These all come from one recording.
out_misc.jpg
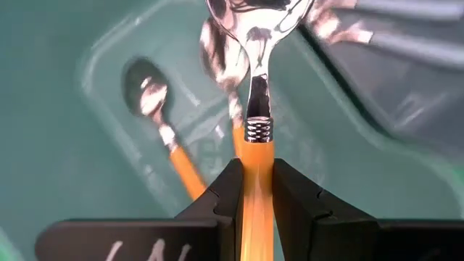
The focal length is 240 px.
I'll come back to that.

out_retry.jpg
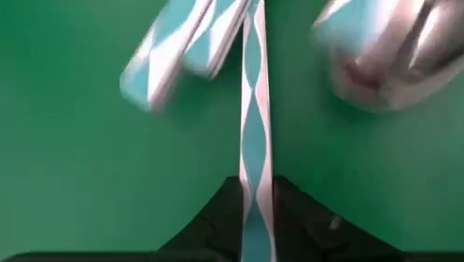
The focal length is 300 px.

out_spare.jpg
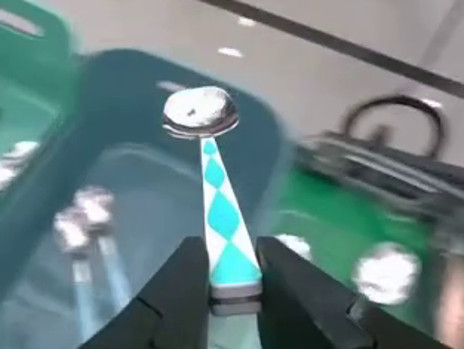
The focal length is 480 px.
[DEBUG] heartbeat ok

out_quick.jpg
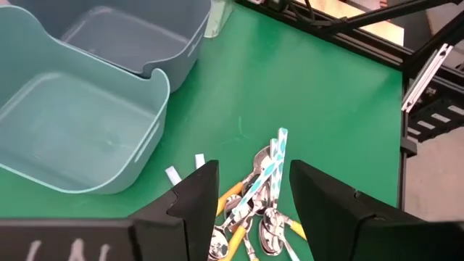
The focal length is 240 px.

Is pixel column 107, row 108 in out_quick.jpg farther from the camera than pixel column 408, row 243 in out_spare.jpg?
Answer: No
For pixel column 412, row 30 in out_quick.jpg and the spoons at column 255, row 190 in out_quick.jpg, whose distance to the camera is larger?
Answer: Pixel column 412, row 30 in out_quick.jpg
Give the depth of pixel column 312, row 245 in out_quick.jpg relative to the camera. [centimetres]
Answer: 8.6 cm
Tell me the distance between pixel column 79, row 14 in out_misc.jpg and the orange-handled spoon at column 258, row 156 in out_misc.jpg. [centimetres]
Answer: 18.9 cm
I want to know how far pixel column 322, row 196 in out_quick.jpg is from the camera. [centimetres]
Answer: 7.6 cm
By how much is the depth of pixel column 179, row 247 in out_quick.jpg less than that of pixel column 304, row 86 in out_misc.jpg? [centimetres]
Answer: 15.5 cm
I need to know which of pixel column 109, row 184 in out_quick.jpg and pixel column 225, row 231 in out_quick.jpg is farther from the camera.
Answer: Pixel column 225, row 231 in out_quick.jpg
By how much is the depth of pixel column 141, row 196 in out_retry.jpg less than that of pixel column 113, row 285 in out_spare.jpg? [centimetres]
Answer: 29.3 cm
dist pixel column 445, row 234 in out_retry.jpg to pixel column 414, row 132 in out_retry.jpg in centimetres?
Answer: 3.1 cm
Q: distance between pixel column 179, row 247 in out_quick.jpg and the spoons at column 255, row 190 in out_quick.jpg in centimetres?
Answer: 31.7 cm
